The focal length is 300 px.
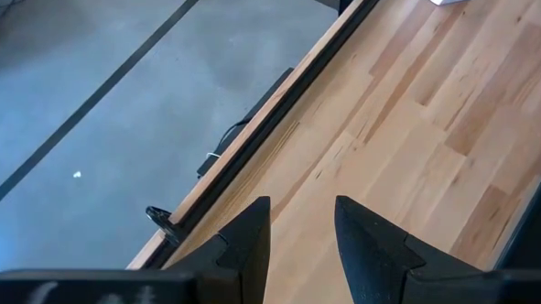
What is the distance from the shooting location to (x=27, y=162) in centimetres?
166.4

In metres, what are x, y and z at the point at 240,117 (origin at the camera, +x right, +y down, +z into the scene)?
(-0.156, -0.178, 1.556)

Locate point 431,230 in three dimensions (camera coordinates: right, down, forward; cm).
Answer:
(23.2, 11.3, 41.5)

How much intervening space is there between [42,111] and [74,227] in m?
0.783

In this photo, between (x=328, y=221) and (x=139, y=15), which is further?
(x=139, y=15)

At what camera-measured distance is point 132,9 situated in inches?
77.88

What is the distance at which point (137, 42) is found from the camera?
1.865 metres

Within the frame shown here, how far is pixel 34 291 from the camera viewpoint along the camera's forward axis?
0.035m

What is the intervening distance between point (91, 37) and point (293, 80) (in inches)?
76.68

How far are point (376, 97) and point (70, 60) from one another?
205.7 cm

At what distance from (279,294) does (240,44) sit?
1559mm

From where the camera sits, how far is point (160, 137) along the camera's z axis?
1.586m

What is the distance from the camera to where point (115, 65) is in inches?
71.80

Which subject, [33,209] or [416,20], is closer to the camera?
[416,20]

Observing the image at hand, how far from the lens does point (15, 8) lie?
2159 millimetres

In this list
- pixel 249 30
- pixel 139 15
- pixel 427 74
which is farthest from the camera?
pixel 139 15

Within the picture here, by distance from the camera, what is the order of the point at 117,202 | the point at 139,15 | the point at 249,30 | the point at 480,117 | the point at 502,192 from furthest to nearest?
1. the point at 139,15
2. the point at 249,30
3. the point at 117,202
4. the point at 480,117
5. the point at 502,192

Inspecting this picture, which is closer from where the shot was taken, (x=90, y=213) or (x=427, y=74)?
(x=427, y=74)

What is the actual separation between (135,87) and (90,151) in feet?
1.429

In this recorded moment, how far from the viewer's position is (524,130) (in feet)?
1.460

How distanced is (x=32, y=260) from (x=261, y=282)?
1.854 m

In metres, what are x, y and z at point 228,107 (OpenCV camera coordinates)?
(-0.222, -0.235, 1.590)

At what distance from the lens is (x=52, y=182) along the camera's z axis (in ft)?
5.215
